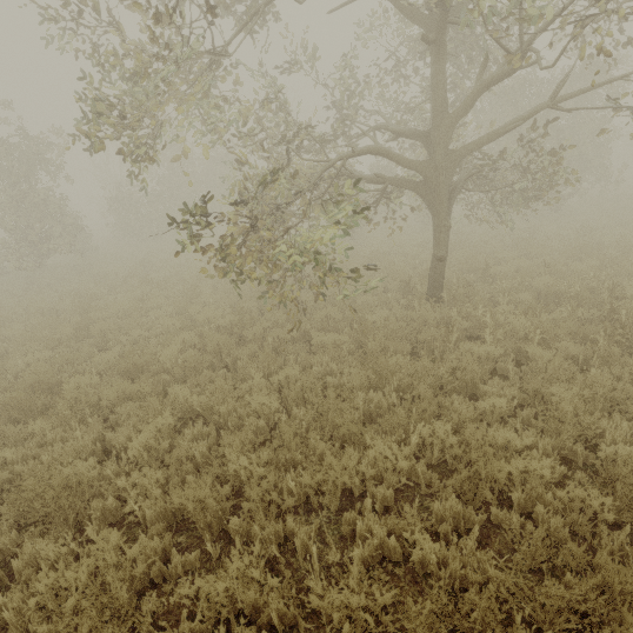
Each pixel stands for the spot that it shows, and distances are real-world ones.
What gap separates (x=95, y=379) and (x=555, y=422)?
7455mm

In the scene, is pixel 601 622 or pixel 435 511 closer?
pixel 601 622

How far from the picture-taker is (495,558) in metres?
3.77

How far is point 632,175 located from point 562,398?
3011 centimetres

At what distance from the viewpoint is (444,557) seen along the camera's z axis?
360 centimetres

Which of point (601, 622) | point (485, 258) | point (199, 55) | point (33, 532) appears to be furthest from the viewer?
point (485, 258)

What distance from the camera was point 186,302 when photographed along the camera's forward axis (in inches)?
433

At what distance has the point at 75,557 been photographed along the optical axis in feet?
13.5

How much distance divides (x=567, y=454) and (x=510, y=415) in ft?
3.01

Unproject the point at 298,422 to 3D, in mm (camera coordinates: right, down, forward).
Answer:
(-279, 1572, 5571)

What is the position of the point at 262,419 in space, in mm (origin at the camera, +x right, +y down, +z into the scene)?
(-830, 1577, 5753)

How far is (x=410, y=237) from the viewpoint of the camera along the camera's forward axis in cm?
1634

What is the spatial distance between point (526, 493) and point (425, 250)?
37.8 ft

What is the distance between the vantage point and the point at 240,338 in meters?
8.86

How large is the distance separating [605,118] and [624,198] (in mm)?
4408

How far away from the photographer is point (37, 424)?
5729 millimetres

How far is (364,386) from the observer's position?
6287 millimetres

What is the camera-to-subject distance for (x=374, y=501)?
440 cm

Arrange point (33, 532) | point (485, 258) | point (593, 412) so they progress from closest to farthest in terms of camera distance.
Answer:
point (33, 532) < point (593, 412) < point (485, 258)

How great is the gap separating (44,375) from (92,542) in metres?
4.13

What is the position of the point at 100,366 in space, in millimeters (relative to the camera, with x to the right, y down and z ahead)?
(-4530, 1047, 7695)

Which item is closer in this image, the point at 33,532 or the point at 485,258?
the point at 33,532

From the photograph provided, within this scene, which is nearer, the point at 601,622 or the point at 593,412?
the point at 601,622
